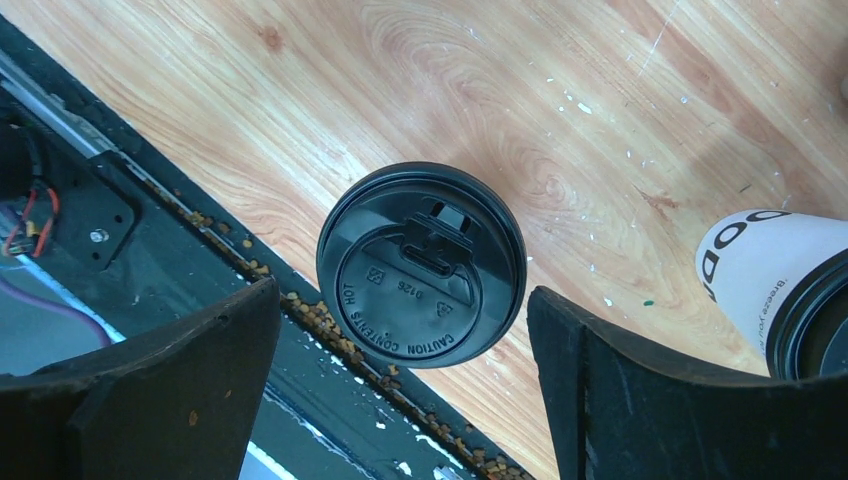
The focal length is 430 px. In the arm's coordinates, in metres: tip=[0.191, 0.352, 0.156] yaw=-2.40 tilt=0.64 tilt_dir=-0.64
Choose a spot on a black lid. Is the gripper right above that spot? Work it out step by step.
Black lid: pixel (422, 257)
Going straight down, the gripper lands at: (412, 270)
Gap right in the image ~ 0.004 m
Gap up in the image ~ 0.006 m
Image right, in the arm's axes = (cos(yaw), sin(yaw)) = (cos(-2.40), sin(-2.40)) = (-0.737, -0.675)
Image up, in the arm's axes = (-sin(yaw), cos(yaw)) = (0.675, -0.737)
Move = gap right * image right + gap up * image up = 0.004 * (-0.737, -0.675) + 0.006 * (0.675, -0.737) = (0.001, -0.007) m
Goal = tip + move = (0.191, 0.352) + (0.001, -0.007) = (0.192, 0.345) m
Distance to move = sqrt(0.001**2 + (-0.007)**2) = 0.007 m
Lined up (within 0.02 m)? 0.007 < 0.02, so yes
